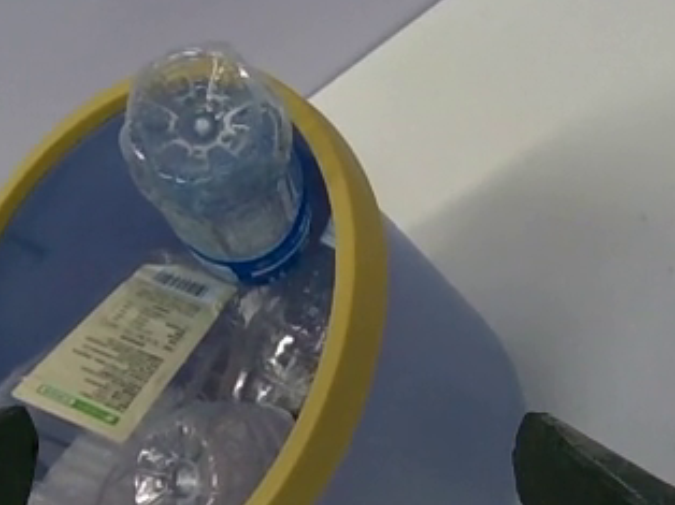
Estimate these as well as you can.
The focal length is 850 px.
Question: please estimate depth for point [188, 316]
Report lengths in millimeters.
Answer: ~374 mm

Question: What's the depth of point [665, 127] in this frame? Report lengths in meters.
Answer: ~0.548 m

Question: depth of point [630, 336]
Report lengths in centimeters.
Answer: ~50.9 cm

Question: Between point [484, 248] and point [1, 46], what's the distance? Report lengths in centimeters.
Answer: ~36.7 cm

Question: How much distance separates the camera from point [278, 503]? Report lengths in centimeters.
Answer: ~25.1 cm

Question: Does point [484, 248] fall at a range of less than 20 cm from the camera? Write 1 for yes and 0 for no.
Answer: 0

